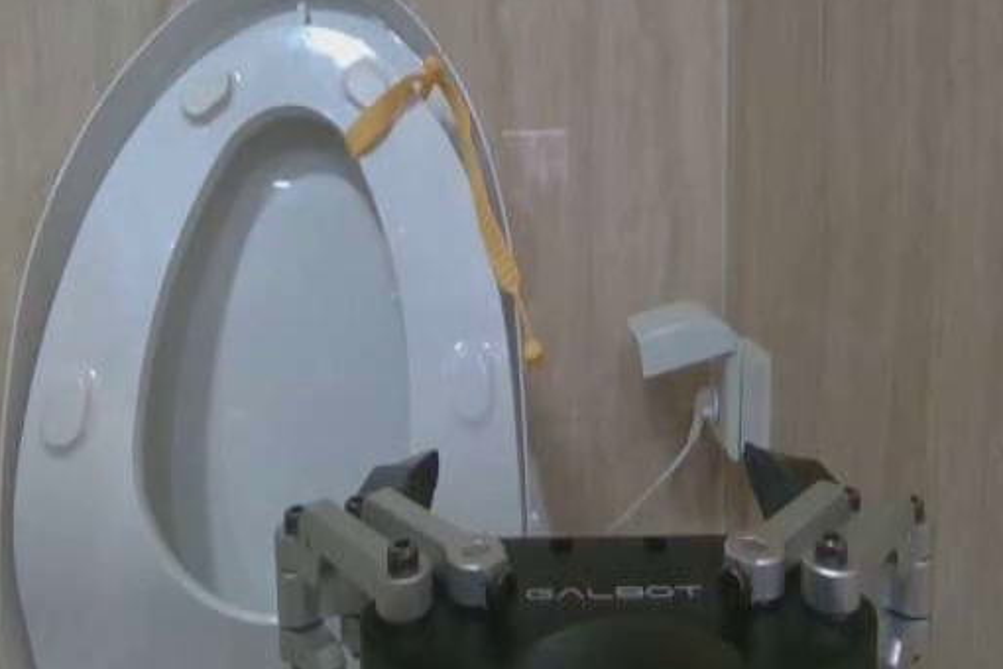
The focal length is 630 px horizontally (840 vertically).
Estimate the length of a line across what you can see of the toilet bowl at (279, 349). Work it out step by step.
Physical size ~ 39.0 cm
Edges: (12, 349), (518, 349)
Apparent size = 518 - 12 = 506 px
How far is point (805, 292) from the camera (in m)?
0.649
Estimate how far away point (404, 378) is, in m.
0.545
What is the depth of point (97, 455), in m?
0.459
